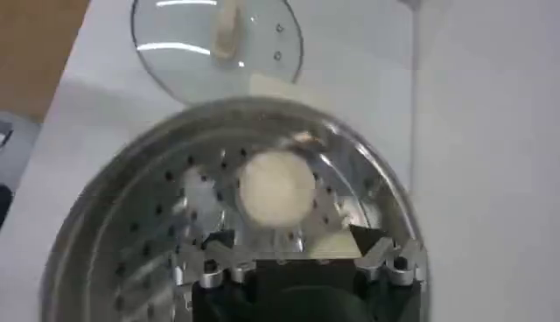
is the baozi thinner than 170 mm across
Yes.
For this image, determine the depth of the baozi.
Approx. 251 mm.
